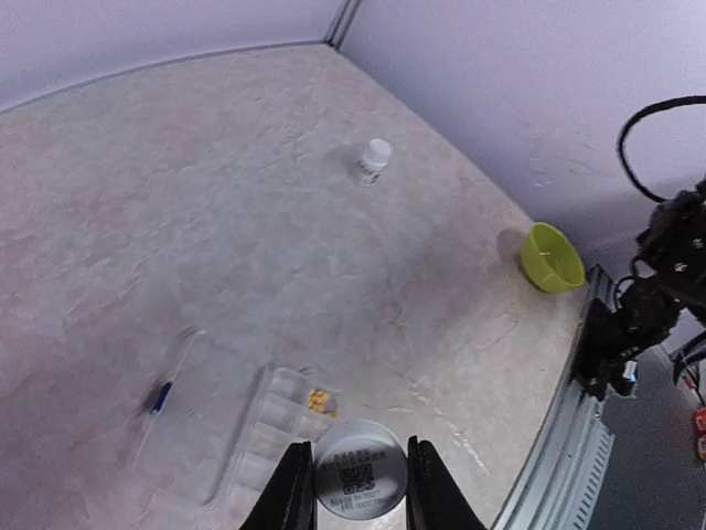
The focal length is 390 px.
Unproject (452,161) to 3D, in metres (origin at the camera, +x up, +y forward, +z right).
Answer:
(0.176, 0.633, 0.167)

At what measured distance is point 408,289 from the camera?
424mm

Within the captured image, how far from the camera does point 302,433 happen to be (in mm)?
289

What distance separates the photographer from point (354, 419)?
31.4cm

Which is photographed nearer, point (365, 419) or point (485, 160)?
point (365, 419)

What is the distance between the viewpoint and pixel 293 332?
0.339 m

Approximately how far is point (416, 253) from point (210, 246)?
0.778ft

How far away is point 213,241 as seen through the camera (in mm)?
358

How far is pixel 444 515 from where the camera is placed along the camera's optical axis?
0.200 ft

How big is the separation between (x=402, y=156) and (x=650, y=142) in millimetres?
439

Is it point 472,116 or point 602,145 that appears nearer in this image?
point 602,145

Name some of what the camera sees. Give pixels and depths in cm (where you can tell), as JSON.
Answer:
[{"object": "clear flat organizer box", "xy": [259, 431]}, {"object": "small white round cap", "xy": [355, 483], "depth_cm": 8.4}, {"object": "yellow-green bowl", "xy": [554, 257]}]

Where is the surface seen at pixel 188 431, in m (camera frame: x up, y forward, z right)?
(-0.123, 0.254, -0.123)

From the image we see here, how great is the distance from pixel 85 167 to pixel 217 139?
0.537ft

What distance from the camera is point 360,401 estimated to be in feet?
1.070

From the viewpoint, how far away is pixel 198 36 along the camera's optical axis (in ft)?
1.730

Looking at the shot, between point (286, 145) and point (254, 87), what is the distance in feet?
0.450

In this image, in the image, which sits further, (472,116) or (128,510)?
(472,116)
